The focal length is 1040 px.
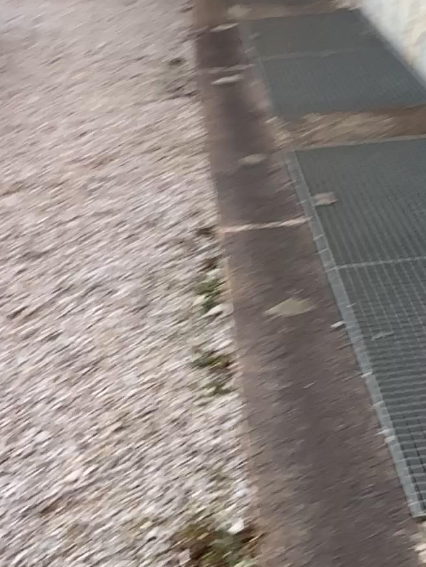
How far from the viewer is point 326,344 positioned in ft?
10.4

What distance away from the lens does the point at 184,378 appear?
3.10 metres

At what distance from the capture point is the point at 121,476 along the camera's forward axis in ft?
8.89

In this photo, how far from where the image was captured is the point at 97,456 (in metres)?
2.79

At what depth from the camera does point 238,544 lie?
8.04 ft

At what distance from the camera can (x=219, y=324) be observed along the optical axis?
11.0 feet

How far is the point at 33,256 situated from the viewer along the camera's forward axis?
12.8 feet

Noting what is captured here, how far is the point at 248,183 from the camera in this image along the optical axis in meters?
4.41

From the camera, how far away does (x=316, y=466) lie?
2.66 metres
